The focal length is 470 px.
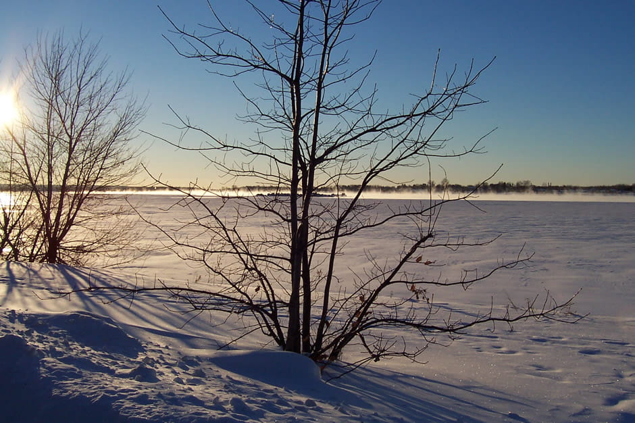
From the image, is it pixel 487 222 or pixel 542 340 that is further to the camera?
pixel 487 222

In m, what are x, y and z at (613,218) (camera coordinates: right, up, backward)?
(17.15, -0.41, -27.05)

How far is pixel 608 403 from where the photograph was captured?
3.78 metres

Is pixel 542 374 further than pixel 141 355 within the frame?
Yes

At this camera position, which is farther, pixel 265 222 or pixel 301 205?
pixel 265 222

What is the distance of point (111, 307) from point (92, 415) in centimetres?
354

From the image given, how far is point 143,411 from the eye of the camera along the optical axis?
2.18 metres

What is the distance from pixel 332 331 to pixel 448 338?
153cm

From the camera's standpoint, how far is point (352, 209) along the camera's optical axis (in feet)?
13.3

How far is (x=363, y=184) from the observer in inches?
162

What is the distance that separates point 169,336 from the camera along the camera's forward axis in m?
4.10

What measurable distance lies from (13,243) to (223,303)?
9818 mm

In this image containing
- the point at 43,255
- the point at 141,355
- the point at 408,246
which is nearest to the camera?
the point at 141,355

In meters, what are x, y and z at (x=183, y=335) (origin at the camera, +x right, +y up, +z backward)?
(-1.22, -1.12, -4.23)

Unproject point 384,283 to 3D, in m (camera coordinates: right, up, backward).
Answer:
(0.58, -0.62, -4.00)

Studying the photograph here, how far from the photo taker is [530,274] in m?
11.4

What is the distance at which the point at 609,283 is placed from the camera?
10242 millimetres

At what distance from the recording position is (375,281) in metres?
10.3

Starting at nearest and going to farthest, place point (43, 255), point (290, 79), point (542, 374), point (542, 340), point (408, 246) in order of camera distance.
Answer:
point (290, 79) < point (542, 374) < point (542, 340) < point (43, 255) < point (408, 246)

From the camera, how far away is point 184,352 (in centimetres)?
355

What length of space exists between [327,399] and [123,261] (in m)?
11.9

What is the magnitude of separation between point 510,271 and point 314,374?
9.67 metres

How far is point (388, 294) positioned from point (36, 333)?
738 cm
